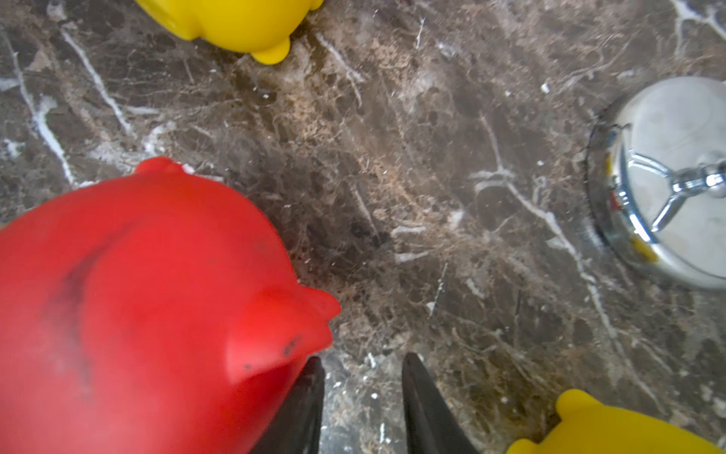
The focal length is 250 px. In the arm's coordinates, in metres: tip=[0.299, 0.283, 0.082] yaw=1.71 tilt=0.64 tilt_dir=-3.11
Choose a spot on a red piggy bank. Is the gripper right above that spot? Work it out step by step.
Red piggy bank: pixel (162, 324)
Where the gripper would land: (353, 329)
Offset right in the image ≈ -0.055 m
Offset up in the image ≈ 0.021 m
Image right, in the arm's axes = (cos(yaw), sin(yaw)) = (cos(1.71), sin(1.71)) = (-0.139, 0.990)
Image up, in the arm's axes = (-sin(yaw), cos(yaw)) = (-0.990, -0.139)
Move = offset right × image right + offset up × image up = -0.055 × (-0.139, 0.990) + 0.021 × (-0.990, -0.139) = (-0.013, -0.057) m
Target = tip + move = (0.299, 0.283) + (-0.013, -0.057) = (0.286, 0.226) m
Length of the move = √((-0.013)² + (-0.057)²) = 0.058 m
Lined up (within 0.02 m)? 0.058 ≥ 0.02, so no
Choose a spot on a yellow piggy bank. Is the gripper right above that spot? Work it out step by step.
Yellow piggy bank: pixel (245, 25)
Where the gripper would land: (353, 329)
Offset right in the image ≈ -0.062 m
Offset up in the image ≈ 0.152 m
Image right, in the arm's axes = (cos(yaw), sin(yaw)) = (cos(1.71), sin(1.71)) = (-0.139, 0.990)
Image up, in the arm's axes = (-sin(yaw), cos(yaw)) = (-0.990, -0.139)
Move = offset right × image right + offset up × image up = -0.062 × (-0.139, 0.990) + 0.152 × (-0.990, -0.139) = (-0.142, -0.083) m
Target = tip + move = (0.299, 0.283) + (-0.142, -0.083) = (0.157, 0.200) m
Length of the move = √((-0.142)² + (-0.083)²) = 0.164 m
Lined up (within 0.02 m)? 0.164 ≥ 0.02, so no
